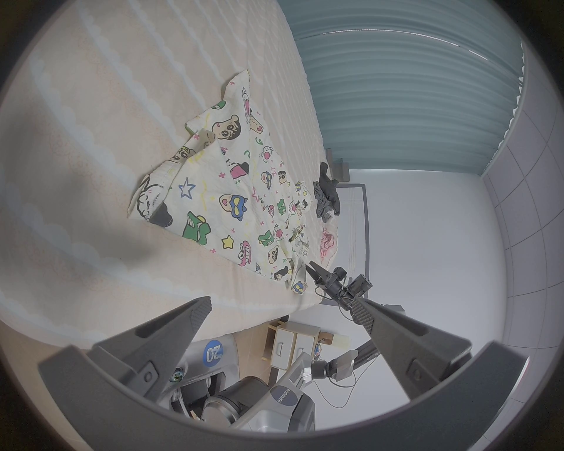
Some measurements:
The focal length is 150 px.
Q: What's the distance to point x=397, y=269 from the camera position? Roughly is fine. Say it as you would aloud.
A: one hundred thirty-five centimetres
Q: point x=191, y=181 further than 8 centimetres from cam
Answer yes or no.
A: yes
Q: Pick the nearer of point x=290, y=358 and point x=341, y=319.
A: point x=290, y=358
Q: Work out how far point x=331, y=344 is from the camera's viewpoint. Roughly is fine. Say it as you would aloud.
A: one hundred nineteen centimetres
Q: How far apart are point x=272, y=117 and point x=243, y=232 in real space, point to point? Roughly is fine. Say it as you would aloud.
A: thirty-five centimetres
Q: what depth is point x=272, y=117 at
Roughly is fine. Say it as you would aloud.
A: thirty-eight centimetres
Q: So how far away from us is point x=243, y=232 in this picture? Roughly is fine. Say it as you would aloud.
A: twenty-six centimetres
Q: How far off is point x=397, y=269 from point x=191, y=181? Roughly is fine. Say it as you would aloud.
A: one hundred eighty-seven centimetres
